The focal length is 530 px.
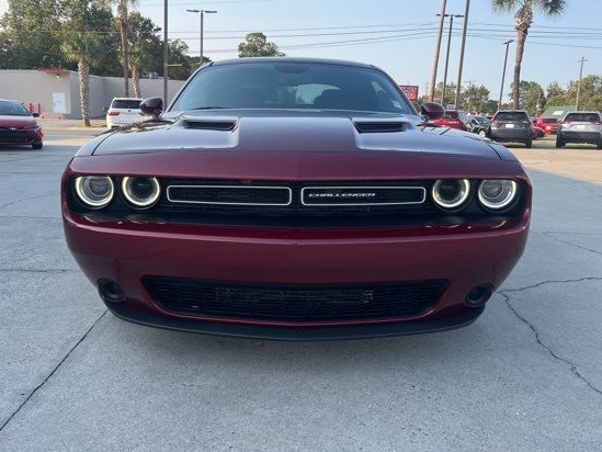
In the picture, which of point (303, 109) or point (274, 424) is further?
point (303, 109)

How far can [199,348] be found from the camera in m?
2.50

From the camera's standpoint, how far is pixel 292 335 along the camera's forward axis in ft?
6.74

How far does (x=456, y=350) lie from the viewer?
259cm

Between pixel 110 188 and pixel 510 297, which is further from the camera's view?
pixel 510 297

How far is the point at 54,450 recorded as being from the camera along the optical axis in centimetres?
175

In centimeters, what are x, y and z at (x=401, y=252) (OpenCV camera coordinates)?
(37, 10, 197)

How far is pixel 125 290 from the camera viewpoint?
7.03 feet

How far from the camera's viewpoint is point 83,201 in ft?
6.97

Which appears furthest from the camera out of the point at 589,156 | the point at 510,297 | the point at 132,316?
the point at 589,156

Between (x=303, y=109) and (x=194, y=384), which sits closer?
(x=194, y=384)

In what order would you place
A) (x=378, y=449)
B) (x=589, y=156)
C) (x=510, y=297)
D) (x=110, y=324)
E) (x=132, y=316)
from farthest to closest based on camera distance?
(x=589, y=156) > (x=510, y=297) > (x=110, y=324) > (x=132, y=316) > (x=378, y=449)

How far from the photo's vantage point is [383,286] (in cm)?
206

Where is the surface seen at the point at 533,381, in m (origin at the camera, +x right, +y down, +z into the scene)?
(1.01, 0.67, 2.33)

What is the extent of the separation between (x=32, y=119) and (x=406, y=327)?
14.6 meters

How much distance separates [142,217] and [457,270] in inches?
49.4

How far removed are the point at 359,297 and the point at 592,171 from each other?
1217cm

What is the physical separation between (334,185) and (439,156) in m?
0.46

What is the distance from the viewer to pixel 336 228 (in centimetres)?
200

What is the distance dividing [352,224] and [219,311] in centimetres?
64

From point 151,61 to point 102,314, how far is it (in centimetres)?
4539

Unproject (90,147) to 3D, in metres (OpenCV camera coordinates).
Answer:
(-0.90, -0.34, 2.24)

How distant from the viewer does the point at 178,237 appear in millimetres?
1953
